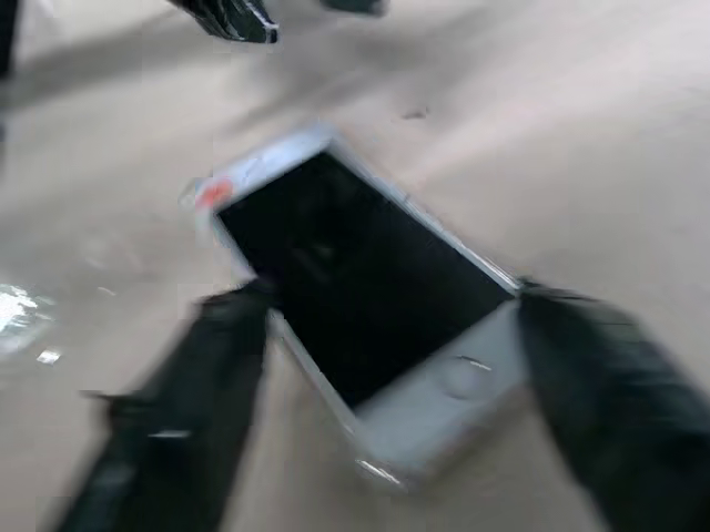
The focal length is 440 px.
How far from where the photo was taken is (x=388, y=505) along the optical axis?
9.1cm

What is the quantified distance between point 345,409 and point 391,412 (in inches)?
0.40

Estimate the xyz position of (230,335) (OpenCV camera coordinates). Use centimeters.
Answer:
(-2.0, 1.2, 7.3)

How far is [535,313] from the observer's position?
0.290ft

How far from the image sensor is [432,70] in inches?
7.38

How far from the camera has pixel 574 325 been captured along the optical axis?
75 millimetres

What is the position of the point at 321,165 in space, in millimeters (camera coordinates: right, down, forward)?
(-10, -35, 154)

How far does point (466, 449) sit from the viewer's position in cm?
9.4

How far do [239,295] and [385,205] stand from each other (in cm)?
6.4

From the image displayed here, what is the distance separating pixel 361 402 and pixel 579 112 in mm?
129

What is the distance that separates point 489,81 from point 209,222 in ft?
0.403

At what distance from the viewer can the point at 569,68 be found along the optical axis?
6.69 inches

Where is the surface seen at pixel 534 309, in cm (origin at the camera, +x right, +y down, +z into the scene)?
(3.8, 0.9, 8.9)

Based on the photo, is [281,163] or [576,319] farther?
[281,163]

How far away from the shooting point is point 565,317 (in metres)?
0.078

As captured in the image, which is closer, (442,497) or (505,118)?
(442,497)

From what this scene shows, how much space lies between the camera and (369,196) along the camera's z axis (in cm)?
14.0

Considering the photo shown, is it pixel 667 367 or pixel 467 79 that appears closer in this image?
pixel 667 367

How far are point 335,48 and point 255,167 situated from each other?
92 millimetres

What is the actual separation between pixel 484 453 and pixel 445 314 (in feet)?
0.105

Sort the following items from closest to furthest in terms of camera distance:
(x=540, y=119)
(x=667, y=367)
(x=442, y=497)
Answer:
(x=667, y=367)
(x=442, y=497)
(x=540, y=119)

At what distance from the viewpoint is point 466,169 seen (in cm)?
14.7

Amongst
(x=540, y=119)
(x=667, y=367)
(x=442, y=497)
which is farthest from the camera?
(x=540, y=119)
